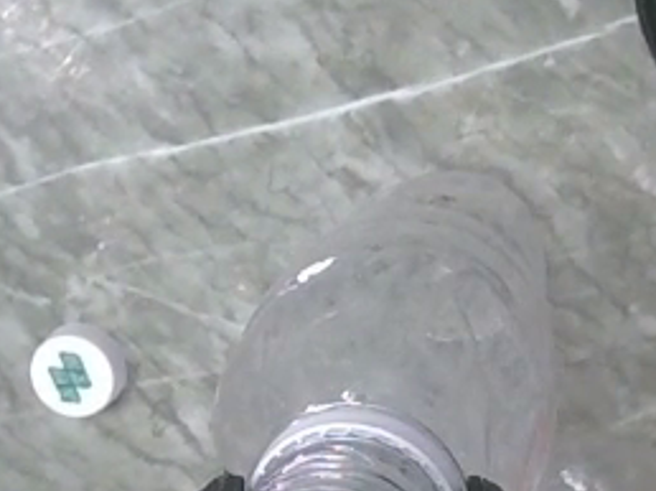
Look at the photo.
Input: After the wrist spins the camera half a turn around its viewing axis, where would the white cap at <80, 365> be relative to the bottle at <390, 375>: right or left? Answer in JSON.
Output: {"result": "right"}
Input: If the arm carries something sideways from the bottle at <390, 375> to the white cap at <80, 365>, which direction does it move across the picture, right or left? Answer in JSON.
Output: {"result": "left"}
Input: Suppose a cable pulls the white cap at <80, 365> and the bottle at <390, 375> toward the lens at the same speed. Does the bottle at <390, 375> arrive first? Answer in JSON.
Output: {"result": "yes"}
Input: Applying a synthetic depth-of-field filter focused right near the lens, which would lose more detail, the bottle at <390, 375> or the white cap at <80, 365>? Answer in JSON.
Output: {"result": "the white cap"}
